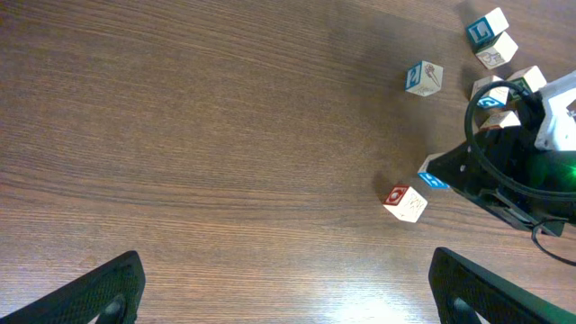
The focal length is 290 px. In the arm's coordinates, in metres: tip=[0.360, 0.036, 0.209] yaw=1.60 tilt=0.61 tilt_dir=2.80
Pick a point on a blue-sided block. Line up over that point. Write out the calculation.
Blue-sided block: at (428, 181)
Where the gripper would land: (236, 215)
Error right in the picture: about 0.235 m
Error up in the picture: about 0.041 m
Picture right, in the arm's axes = (cos(yaw), sin(yaw)) = (cos(1.60), sin(1.60)) = (-0.029, 1.000)
Picture up, in the arm's axes = (-sin(yaw), cos(yaw)) = (-1.000, -0.029)
Move = error right * picture right + error up * picture up = 0.235 * (-0.029, 1.000) + 0.041 * (-1.000, -0.029) = (-0.048, 0.234) m
New position = tip + move = (0.360, 0.036) + (-0.048, 0.234) = (0.312, 0.270) m
Distance to move = sqrt((-0.048)^2 + 0.234^2) = 0.239 m
Lined up before moving (within 0.02 m)? 0.239 >= 0.02, so no
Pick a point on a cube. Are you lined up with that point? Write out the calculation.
Cube: at (425, 73)
Where the gripper would land: (236, 215)
Error right in the picture: about 0.215 m
Error up in the picture: about 0.169 m
Picture right, in the arm's axes = (cos(yaw), sin(yaw)) = (cos(1.60), sin(1.60)) = (-0.029, 1.000)
Picture up, in the arm's axes = (-sin(yaw), cos(yaw)) = (-1.000, -0.029)
Move = error right * picture right + error up * picture up = 0.215 * (-0.029, 1.000) + 0.169 * (-1.000, -0.029) = (-0.175, 0.210) m
New position = tip + move = (0.360, 0.036) + (-0.175, 0.210) = (0.185, 0.246) m
Distance to move = sqrt((-0.175)^2 + 0.210^2) = 0.273 m
Lined up (within 0.02 m)? 0.273 >= 0.02, so no
